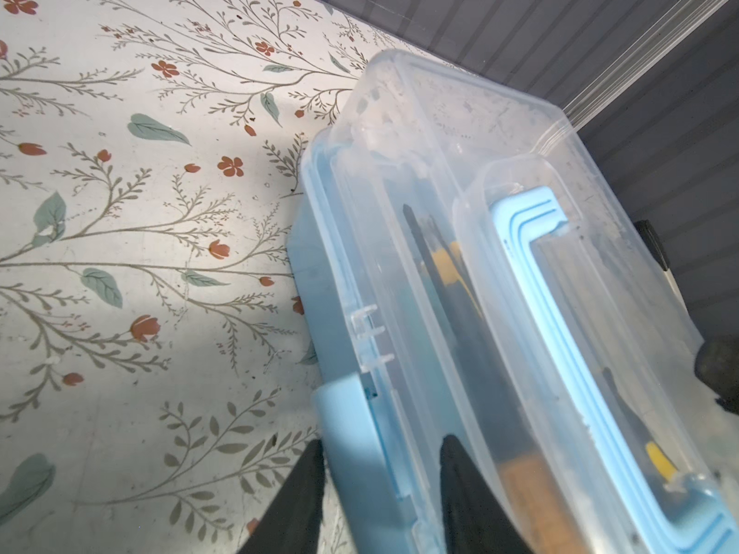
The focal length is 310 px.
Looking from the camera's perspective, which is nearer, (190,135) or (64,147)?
(64,147)

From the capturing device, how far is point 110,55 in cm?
20.7

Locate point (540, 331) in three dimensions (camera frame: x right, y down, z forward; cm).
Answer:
(5.2, 1.5, 9.2)

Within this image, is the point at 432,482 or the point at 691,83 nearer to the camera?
the point at 432,482

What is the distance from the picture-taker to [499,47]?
0.489 m

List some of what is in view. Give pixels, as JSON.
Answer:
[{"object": "light-blue latch", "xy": [350, 432]}, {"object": "clear lid", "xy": [417, 144]}]

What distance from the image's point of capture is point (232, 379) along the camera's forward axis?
0.535ft

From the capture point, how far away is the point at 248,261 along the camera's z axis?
0.631ft

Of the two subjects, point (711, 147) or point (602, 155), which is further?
point (602, 155)

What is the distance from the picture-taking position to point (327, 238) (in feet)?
0.436

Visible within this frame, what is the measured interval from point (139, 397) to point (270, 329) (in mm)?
64

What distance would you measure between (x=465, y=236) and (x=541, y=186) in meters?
0.057

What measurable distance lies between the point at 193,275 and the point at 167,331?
1.20 inches

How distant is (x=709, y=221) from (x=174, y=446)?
72.2cm

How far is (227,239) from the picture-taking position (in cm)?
19.1

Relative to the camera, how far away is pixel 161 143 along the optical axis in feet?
0.649

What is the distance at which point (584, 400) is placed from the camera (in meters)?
0.089

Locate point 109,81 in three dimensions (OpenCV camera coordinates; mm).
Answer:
(-160, -113, 199)
